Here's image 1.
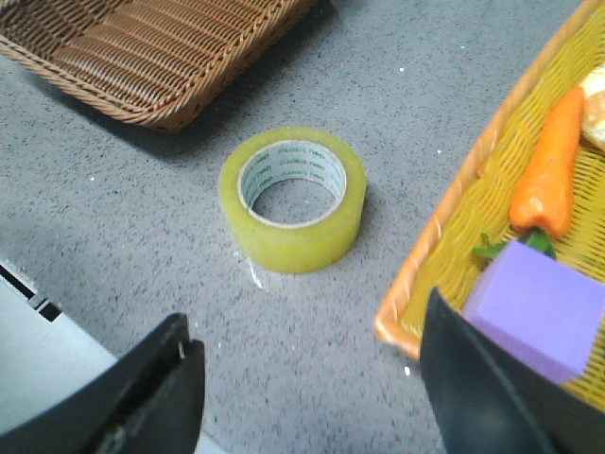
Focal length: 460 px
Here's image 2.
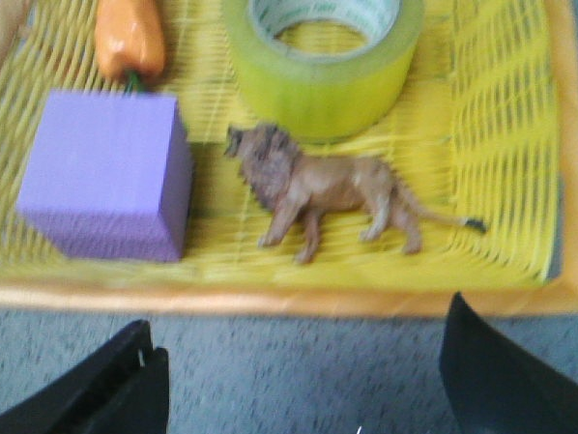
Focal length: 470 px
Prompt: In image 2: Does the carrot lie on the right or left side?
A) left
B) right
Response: A

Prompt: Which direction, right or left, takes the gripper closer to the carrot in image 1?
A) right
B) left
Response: A

